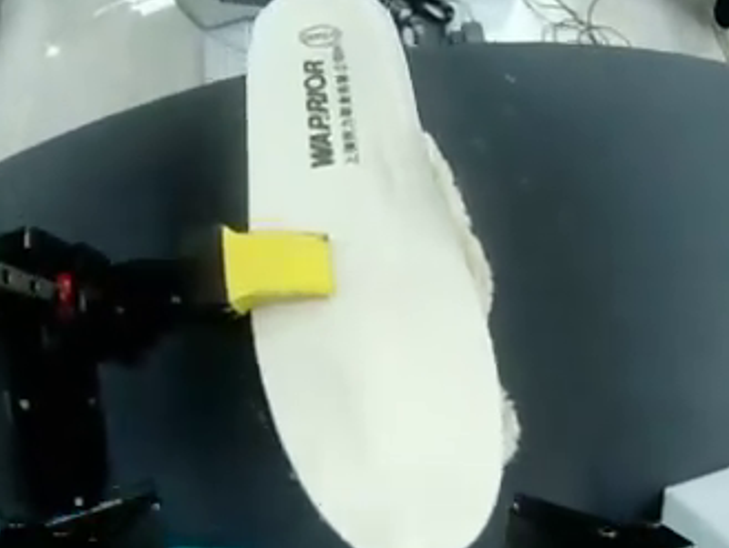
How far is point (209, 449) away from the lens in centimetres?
34.5

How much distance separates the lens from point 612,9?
107.3cm

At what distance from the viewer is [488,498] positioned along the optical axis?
6.08 inches

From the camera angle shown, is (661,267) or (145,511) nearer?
(145,511)

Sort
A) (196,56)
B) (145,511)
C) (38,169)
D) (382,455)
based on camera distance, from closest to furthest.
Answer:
1. (145,511)
2. (382,455)
3. (38,169)
4. (196,56)

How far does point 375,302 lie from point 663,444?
320mm

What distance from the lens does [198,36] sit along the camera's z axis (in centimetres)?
113.4

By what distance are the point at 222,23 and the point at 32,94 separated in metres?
0.741

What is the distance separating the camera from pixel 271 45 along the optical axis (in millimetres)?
185

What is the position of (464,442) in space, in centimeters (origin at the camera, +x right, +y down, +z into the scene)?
(3.7, 6.0, 15.9)

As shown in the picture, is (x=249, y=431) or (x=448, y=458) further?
(x=249, y=431)

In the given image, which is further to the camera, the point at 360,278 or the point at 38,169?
the point at 38,169

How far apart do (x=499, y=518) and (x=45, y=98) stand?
159.7 centimetres

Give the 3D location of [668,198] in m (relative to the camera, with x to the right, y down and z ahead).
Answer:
(0.251, -0.071, 0.327)

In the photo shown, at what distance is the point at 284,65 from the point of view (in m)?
0.183

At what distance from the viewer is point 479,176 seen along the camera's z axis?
0.338 metres

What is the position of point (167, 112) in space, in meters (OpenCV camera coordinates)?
(-0.164, -0.143, 0.359)

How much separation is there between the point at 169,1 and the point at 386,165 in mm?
1384

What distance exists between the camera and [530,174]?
1.101 ft

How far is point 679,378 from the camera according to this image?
320mm

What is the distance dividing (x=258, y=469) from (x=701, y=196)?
17.31 inches

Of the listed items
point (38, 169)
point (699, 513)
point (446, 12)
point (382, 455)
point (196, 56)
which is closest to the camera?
point (382, 455)

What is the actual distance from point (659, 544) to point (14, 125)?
1.727 metres
